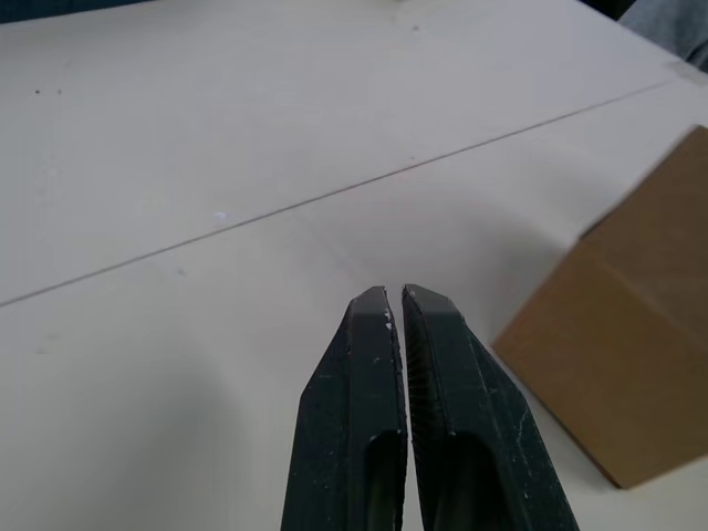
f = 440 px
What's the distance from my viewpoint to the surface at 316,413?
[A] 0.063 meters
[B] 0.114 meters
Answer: A
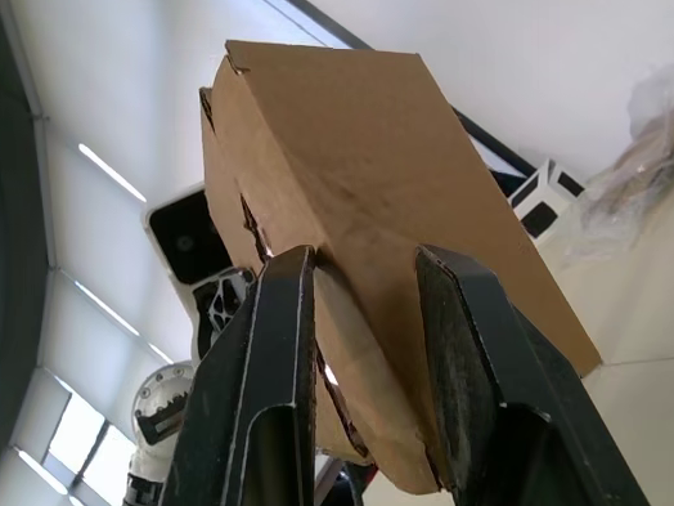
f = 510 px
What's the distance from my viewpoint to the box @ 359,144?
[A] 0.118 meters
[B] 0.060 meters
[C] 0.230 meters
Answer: A
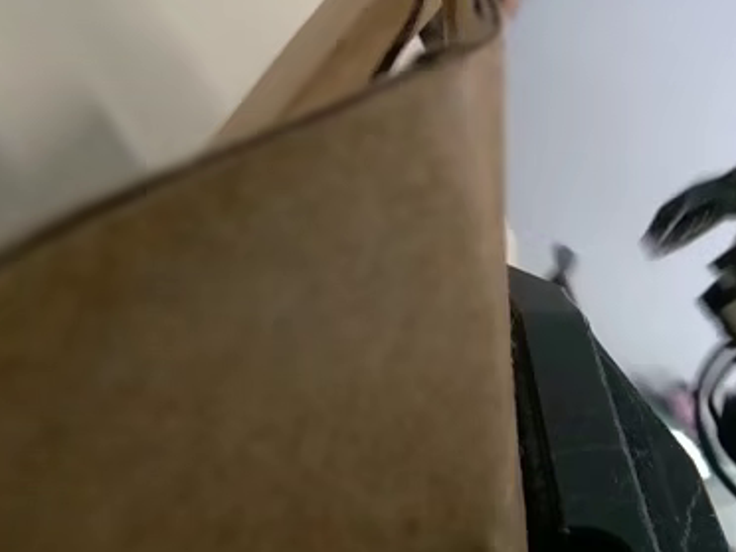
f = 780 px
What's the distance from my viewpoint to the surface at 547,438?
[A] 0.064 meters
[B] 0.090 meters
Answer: A
